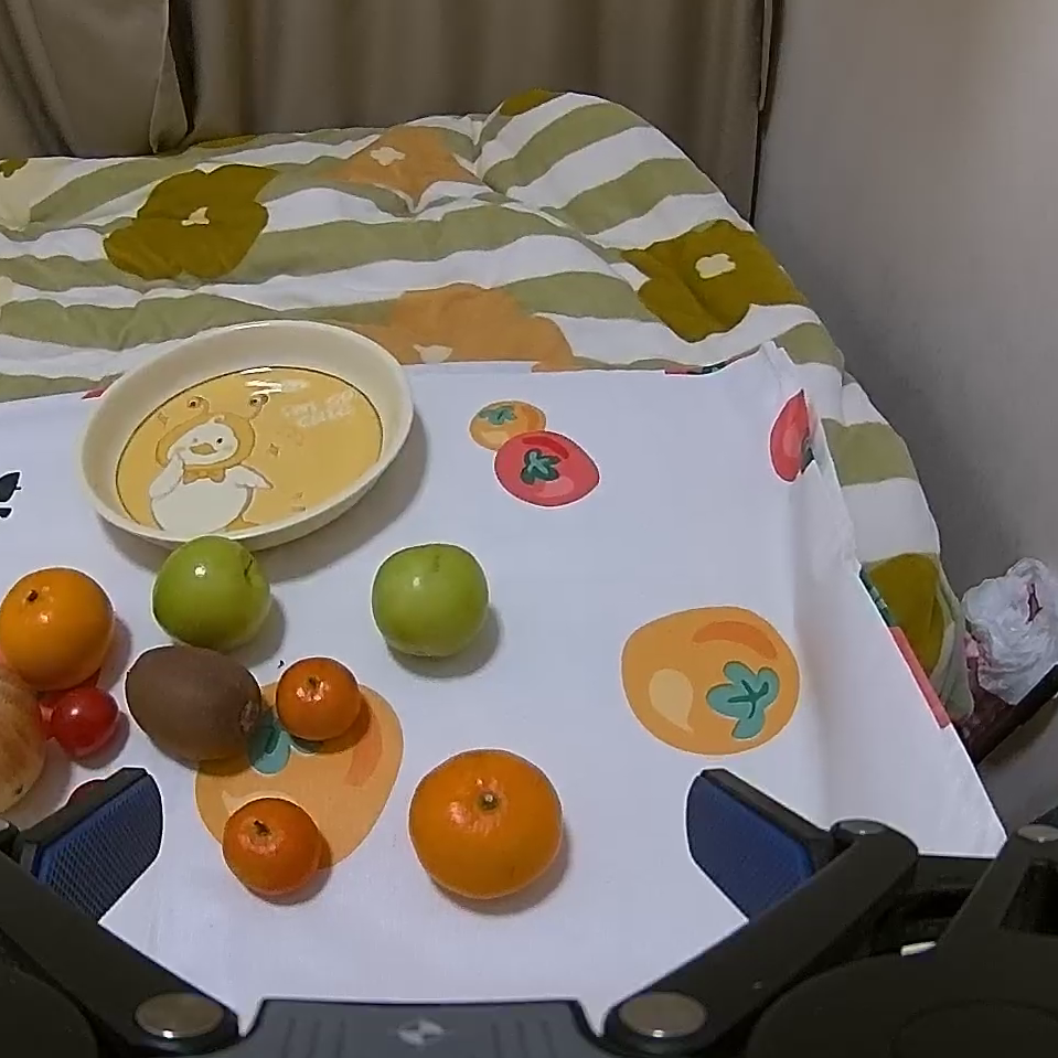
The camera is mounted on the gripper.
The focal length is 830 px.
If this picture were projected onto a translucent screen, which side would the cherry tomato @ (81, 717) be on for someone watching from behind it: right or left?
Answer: right
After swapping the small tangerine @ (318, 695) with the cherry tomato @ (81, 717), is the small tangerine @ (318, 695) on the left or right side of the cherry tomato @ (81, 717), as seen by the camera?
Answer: left
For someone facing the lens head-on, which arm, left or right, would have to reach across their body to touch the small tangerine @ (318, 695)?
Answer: left
